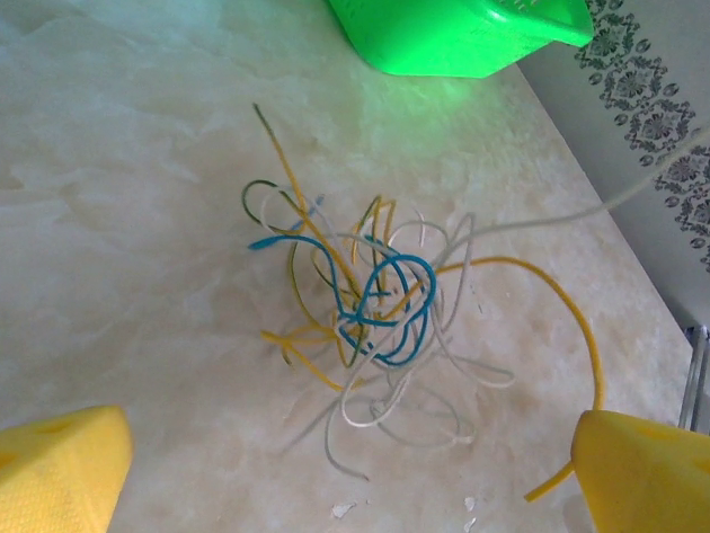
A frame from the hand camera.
Input: camera to point [682, 473] distance pls
A) 2.0 cm
B) 3.6 cm
C) 6.7 cm
Output: C
Input: Give me the depth of the green basket at [468, 29].
A) 111.9 cm
B) 28.0 cm
C) 14.0 cm
D) 56.0 cm
Output: B
Input: What distance separates point [558, 428] from the camera?
A) 30.4 cm
B) 13.9 cm
C) 66.5 cm
Output: A
Input: Need depth of point [391, 360] from the camera.
A) 23.6 cm
B) 43.5 cm
Output: A
